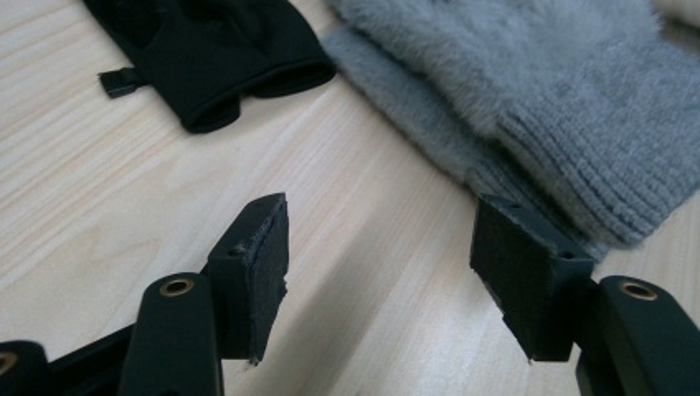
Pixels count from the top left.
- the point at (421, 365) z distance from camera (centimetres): 14
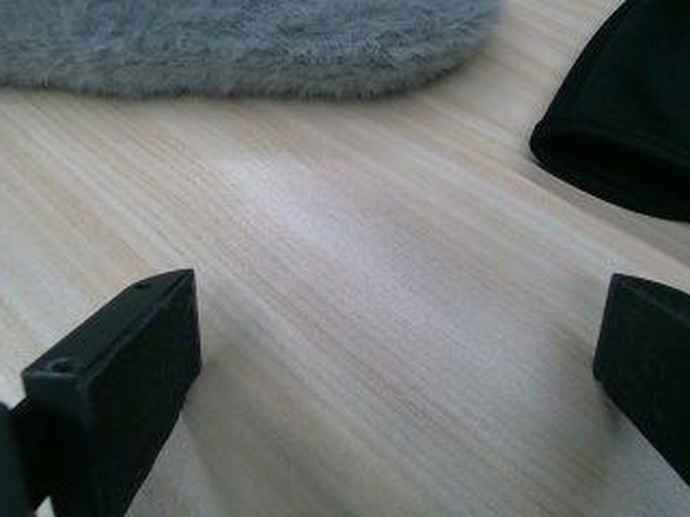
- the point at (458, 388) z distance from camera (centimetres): 10
